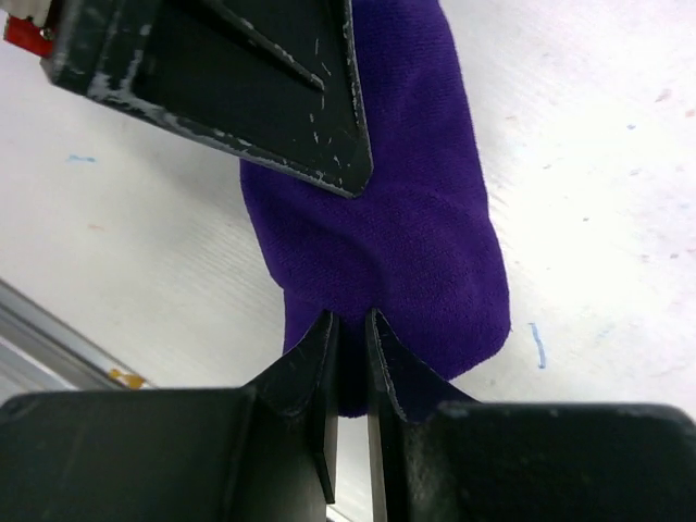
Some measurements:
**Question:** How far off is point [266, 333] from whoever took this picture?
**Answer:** Around 22.6 centimetres

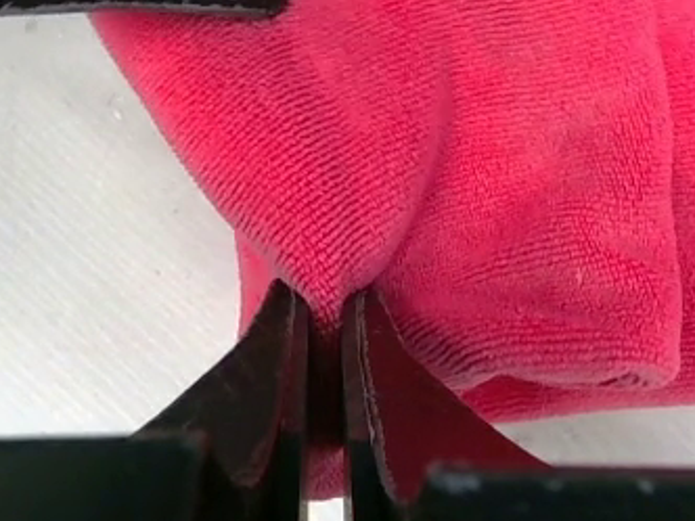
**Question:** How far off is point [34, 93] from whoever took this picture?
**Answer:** Around 19.0 centimetres

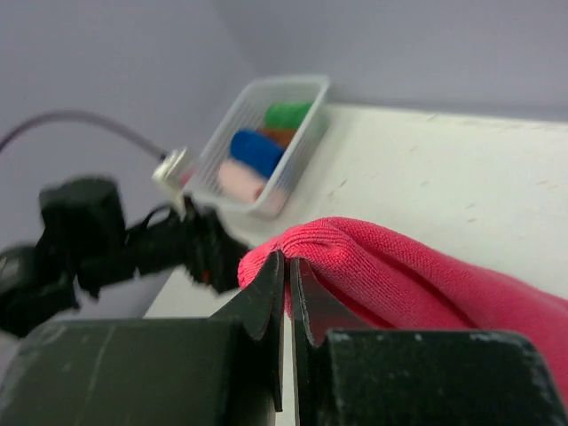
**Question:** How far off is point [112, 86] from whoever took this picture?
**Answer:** Around 69.1 centimetres

